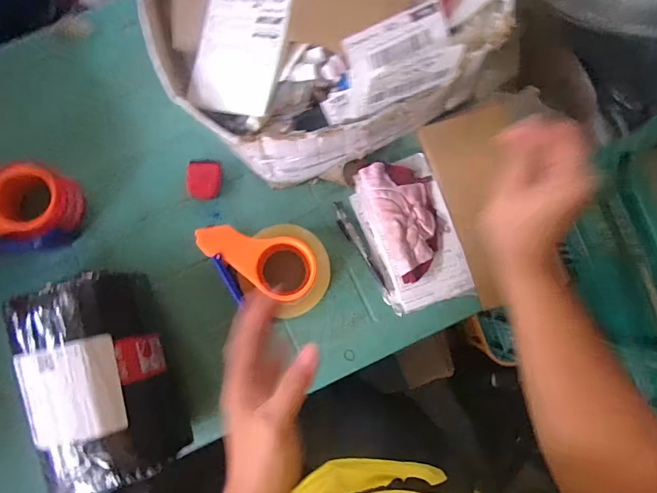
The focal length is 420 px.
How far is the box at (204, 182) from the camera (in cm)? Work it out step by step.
Opposite edges: (204, 160), (204, 200)
True size ≈ 5.5 cm
Size in pixels = 200 - 160 = 40 px
Depth = focal length * true size / size in pixels = 420 * 5.5 / 40 = 57.8 cm
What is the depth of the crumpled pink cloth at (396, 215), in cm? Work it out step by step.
Opposite edges: (373, 162), (426, 272)
True size ≈ 16.3 cm
Size in pixels = sqrt((426 - 373)^2 + (272 - 162)^2) = 122 px
Depth = focal length * true size / size in pixels = 420 * 16.3 / 122 = 56.1 cm
